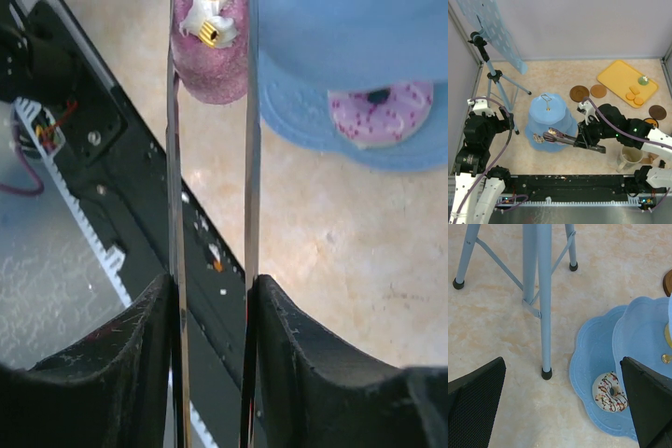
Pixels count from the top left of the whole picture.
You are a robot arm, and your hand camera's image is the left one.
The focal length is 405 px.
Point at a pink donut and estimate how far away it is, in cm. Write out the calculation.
Location: (380, 112)
Edges: (333, 122), (430, 110)
Size in the image = sqrt((430 - 333)^2 + (122 - 110)^2) = 98 px
Physical size: about 6.1 cm
Distance from the camera = focal length * physical size / size in the image = 405 * 6.1 / 98 = 25.2 cm
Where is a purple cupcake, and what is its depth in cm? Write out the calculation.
Location: (210, 60)
Edges: (172, 52), (246, 52)
Size in the image = 246 - 172 = 74 px
Physical size: about 2.9 cm
Distance from the camera = focal length * physical size / size in the image = 405 * 2.9 / 74 = 15.9 cm
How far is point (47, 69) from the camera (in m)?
0.38
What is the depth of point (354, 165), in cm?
31.0
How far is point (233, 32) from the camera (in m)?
0.15
